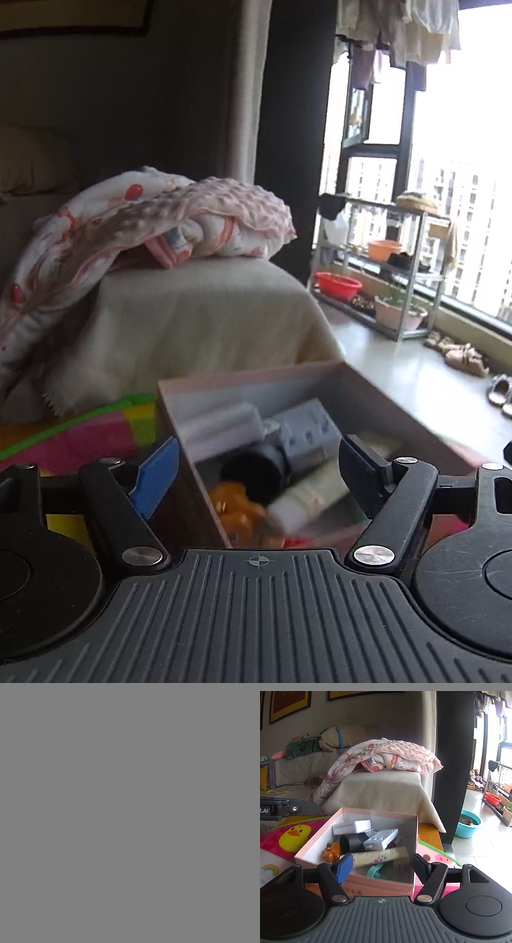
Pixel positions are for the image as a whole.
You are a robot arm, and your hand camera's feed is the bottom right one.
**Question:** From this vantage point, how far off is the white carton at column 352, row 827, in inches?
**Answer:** Around 12.0 in.

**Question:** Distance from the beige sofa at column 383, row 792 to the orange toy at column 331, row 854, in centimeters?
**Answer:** roughly 23.4 cm

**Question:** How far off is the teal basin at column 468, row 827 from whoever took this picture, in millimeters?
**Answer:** The teal basin at column 468, row 827 sits about 1134 mm away.

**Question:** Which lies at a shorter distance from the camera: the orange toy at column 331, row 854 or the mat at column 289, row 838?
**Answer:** Looks like the orange toy.

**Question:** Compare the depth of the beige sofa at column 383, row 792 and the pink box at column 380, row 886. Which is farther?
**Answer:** The beige sofa is further.

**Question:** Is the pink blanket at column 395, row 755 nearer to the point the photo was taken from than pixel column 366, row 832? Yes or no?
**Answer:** no

